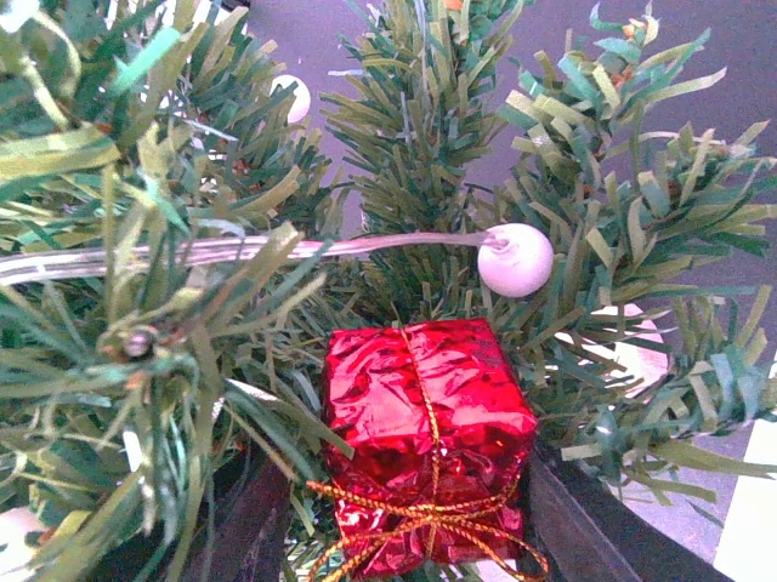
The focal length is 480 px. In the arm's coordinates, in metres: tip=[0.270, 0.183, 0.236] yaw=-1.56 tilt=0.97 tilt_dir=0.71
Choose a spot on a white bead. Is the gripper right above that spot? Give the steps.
White bead: pixel (515, 261)
Spot straight below the gripper: (397, 457)
Error right in the image: about 0.024 m
Error up in the image: about 0.038 m
Image right, in the arm's axes = (cos(yaw), sin(yaw)) = (cos(-1.56), sin(-1.56)) = (0.011, -1.000)
Image up, in the arm's axes = (-sin(yaw), cos(yaw)) = (1.000, 0.011)
Move = error right * image right + error up * image up = 0.024 * (0.011, -1.000) + 0.038 * (1.000, 0.011) = (0.038, -0.024) m
Target = tip + move = (0.270, 0.183) + (0.038, -0.024) = (0.308, 0.159) m
Length of the move = sqrt(0.038^2 + (-0.024)^2) = 0.045 m
Lined up (within 0.02 m)? 0.045 >= 0.02, so no
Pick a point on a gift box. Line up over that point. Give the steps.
Gift box: pixel (425, 424)
Spot straight below the gripper: (397, 457)
Error right in the image: about 0.016 m
Error up in the image: about 0.007 m
Image right, in the arm's axes = (cos(yaw), sin(yaw)) = (cos(-1.56), sin(-1.56)) = (0.011, -1.000)
Image up, in the arm's axes = (-sin(yaw), cos(yaw)) = (1.000, 0.011)
Move = error right * image right + error up * image up = 0.016 * (0.011, -1.000) + 0.007 * (1.000, 0.011) = (0.007, -0.016) m
Target = tip + move = (0.270, 0.183) + (0.007, -0.016) = (0.277, 0.167) m
Length of the move = sqrt(0.007^2 + (-0.016)^2) = 0.017 m
Lined up to begin with (within 0.02 m)? 0.017 < 0.02, so yes
